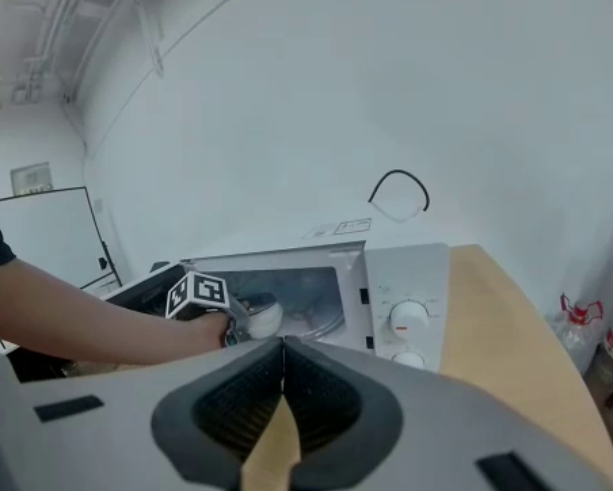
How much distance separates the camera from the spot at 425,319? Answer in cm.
about 18.5 cm
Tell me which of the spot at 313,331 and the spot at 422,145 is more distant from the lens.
the spot at 422,145
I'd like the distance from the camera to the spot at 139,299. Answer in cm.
about 26.8 cm
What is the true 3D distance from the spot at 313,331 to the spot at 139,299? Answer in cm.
about 31.6 cm
